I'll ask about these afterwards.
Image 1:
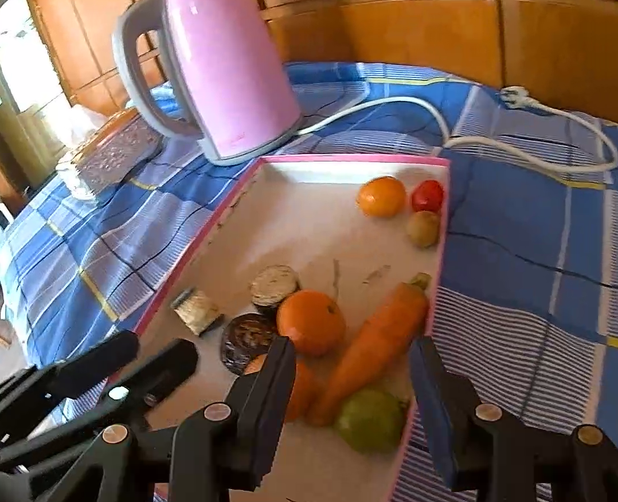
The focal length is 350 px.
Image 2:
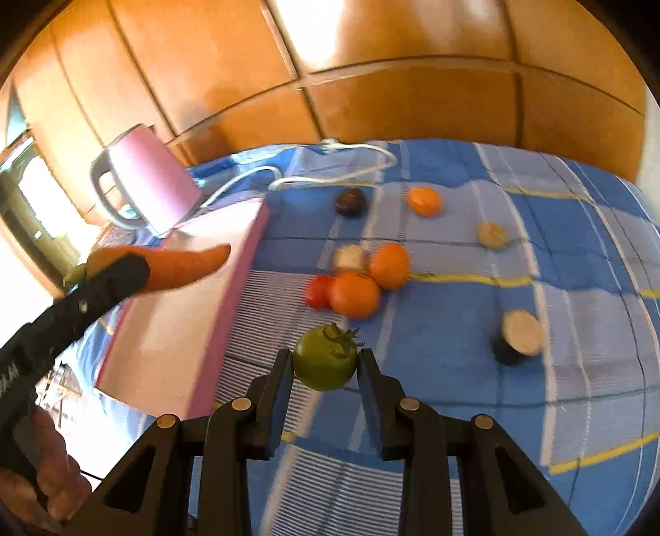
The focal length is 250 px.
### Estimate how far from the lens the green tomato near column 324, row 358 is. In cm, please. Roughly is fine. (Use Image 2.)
About 11 cm

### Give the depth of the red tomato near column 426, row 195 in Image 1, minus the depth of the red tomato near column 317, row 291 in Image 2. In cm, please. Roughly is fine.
4 cm

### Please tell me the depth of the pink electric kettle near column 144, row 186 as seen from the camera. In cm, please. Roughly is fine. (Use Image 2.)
About 36 cm

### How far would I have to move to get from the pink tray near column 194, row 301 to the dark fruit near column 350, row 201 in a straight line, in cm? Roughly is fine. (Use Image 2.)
About 22 cm

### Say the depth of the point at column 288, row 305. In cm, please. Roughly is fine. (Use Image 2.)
About 23 cm

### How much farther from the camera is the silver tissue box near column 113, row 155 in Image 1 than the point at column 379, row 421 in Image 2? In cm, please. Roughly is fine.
43 cm

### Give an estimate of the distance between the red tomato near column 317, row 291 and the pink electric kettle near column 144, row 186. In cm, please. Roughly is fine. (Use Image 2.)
About 41 cm

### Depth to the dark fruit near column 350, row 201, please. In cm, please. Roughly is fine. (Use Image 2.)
About 28 cm

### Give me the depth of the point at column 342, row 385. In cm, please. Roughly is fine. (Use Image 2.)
About 11 cm

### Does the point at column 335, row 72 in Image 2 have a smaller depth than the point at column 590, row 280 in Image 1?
Nope

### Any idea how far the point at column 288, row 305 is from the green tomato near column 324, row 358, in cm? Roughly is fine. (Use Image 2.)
About 13 cm

